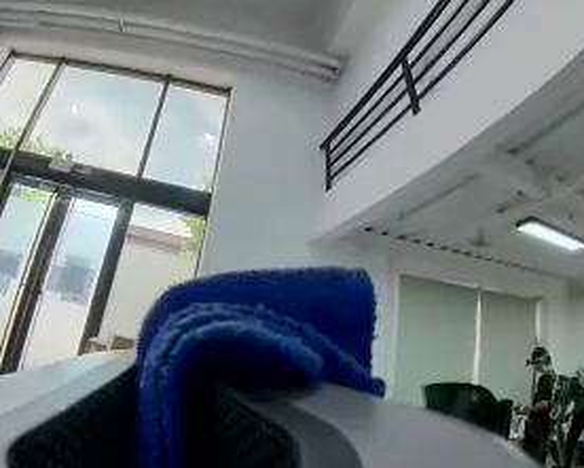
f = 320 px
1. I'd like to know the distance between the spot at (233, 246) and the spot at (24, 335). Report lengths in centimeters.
251.6
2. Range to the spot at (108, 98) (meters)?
3.595
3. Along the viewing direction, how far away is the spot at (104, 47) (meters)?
3.394
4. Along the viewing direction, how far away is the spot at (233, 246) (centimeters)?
345.3
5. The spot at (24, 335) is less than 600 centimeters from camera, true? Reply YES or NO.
YES.
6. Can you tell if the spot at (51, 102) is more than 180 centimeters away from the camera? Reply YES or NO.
YES.
